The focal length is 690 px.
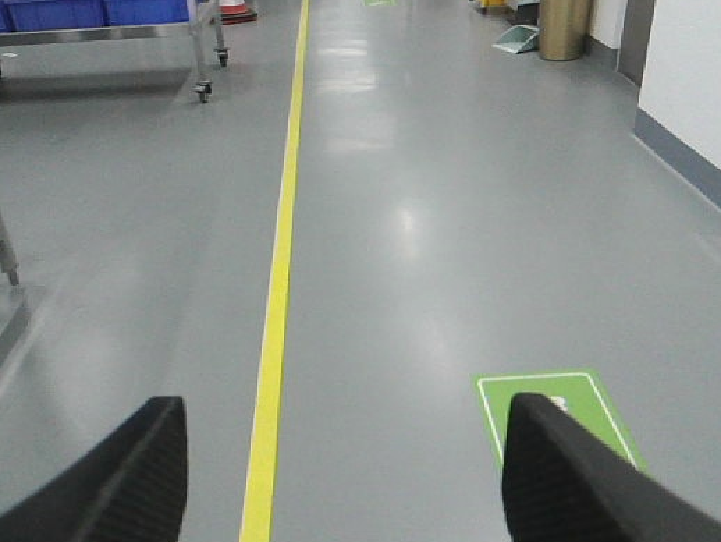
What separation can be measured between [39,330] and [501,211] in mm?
1502

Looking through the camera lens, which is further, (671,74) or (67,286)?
(671,74)

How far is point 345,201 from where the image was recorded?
2.512 m

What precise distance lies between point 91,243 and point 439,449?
146.0 cm

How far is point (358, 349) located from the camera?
1.757 m

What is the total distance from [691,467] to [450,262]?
2.984ft

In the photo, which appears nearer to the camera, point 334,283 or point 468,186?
point 334,283

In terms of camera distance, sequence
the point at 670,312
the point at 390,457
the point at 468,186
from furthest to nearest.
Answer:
the point at 468,186, the point at 670,312, the point at 390,457

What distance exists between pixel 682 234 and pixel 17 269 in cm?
209.3

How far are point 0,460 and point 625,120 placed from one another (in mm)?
2747

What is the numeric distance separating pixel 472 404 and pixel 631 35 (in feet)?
8.788

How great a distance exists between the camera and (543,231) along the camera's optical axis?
2.251m

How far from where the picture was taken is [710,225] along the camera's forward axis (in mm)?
2240

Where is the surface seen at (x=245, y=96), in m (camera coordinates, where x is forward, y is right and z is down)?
(3.682, -0.614, -0.929)

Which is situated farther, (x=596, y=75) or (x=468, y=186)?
(x=596, y=75)

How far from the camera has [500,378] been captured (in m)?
1.636

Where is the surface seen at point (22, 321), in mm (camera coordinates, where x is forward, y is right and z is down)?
(1932, -949, 141)

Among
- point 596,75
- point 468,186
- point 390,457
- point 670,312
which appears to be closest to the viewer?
point 390,457

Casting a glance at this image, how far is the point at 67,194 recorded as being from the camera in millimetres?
2672

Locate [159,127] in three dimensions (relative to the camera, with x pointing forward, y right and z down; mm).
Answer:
(3323, -971, -692)

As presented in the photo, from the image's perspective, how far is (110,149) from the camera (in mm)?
3073

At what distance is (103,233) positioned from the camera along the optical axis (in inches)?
93.58

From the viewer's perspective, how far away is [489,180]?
8.569ft
